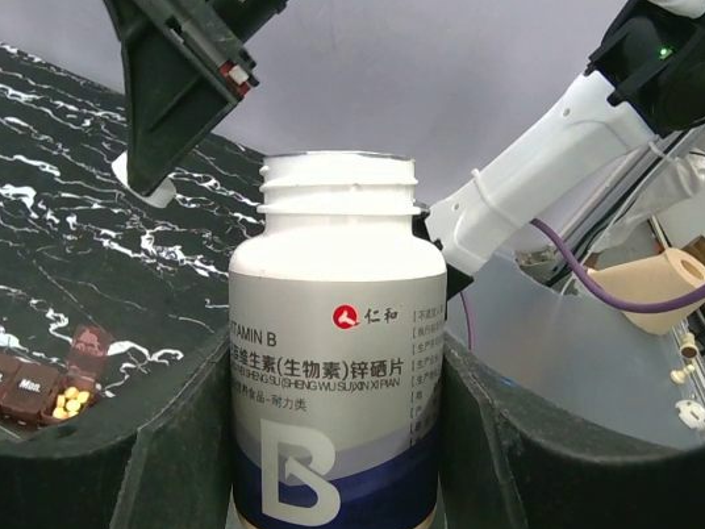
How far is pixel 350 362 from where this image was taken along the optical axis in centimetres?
9.9

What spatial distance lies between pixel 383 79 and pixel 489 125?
16.3 cm

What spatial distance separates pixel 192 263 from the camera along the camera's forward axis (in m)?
0.56

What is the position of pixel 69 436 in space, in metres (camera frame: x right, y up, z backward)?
(-0.040, -0.024, -0.071)

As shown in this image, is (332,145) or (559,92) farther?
(332,145)

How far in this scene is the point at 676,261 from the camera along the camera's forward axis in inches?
31.46

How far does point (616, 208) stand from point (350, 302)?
2.452 ft

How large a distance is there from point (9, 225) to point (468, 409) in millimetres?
541

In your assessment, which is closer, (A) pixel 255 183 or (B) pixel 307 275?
(B) pixel 307 275

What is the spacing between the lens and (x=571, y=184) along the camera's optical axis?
433 millimetres

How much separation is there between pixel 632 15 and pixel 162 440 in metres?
0.45

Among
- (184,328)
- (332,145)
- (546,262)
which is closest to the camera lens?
(184,328)

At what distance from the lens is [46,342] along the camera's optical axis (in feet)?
1.41

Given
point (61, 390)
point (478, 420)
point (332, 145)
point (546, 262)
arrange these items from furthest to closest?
point (546, 262) → point (332, 145) → point (61, 390) → point (478, 420)

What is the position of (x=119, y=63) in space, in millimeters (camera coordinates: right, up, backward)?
(-335, 287, -733)

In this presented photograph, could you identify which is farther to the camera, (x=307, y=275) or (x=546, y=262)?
(x=546, y=262)

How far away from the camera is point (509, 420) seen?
0.269 ft

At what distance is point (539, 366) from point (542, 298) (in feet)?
0.49

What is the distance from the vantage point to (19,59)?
692 mm

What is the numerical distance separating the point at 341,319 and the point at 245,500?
0.157 ft

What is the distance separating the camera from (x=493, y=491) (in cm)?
8.3

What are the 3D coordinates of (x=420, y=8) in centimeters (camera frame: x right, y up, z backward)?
(8.3, 31.5, -63.8)

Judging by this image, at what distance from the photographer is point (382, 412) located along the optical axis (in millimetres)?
102
